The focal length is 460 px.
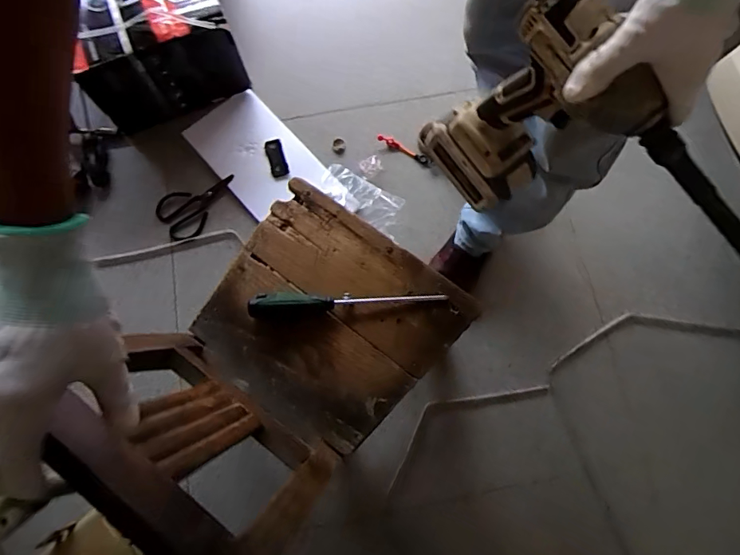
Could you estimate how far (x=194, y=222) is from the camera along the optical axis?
0.942 metres

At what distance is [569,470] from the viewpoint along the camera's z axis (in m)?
0.809

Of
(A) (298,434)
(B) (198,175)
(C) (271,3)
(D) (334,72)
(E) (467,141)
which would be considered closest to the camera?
(E) (467,141)

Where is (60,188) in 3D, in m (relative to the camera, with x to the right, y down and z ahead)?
(-0.166, -0.048, 0.246)

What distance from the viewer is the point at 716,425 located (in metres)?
0.836

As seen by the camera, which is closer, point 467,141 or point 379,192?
point 467,141

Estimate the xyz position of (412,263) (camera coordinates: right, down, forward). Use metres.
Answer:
(0.058, -0.019, 0.630)

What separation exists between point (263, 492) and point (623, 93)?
827 millimetres

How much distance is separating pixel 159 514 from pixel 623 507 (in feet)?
2.571

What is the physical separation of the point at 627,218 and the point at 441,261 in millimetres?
445

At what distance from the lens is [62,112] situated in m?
0.245

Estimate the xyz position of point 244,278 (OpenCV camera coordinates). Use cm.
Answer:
(-17.2, 0.2, 63.0)

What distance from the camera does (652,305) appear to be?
0.910 meters

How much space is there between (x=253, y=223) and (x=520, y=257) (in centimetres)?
55.5

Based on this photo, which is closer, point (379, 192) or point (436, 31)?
point (379, 192)

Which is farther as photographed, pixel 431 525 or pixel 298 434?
pixel 431 525

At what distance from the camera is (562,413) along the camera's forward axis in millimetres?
827

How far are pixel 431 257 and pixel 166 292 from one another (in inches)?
20.75

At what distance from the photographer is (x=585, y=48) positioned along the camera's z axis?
0.319 metres

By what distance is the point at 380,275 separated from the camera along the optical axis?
62.7 centimetres

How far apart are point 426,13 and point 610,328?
2000 mm

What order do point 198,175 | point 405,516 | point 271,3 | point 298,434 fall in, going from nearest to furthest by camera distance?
point 298,434
point 405,516
point 198,175
point 271,3

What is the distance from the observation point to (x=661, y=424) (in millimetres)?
838
